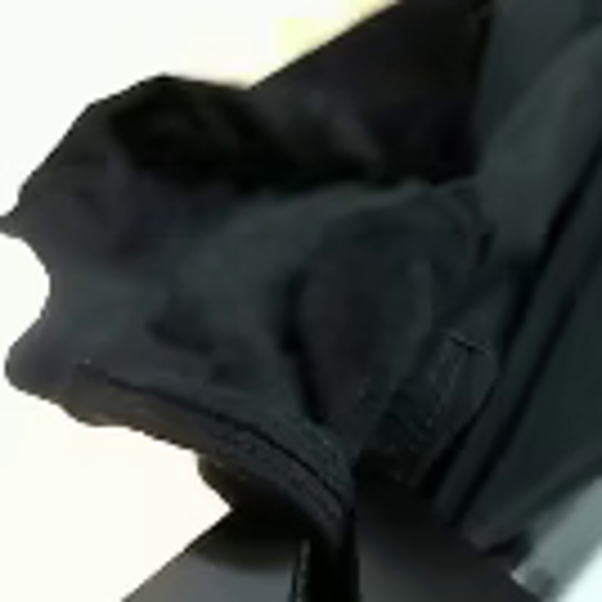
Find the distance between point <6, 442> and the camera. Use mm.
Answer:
Around 549 millimeters
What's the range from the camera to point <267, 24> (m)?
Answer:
Around 0.697 meters
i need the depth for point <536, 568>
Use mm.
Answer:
Around 631 millimeters
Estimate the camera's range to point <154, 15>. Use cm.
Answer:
Around 67.0 centimeters
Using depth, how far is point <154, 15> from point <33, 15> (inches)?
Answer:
Around 2.9 inches
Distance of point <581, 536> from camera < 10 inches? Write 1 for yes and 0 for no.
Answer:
0
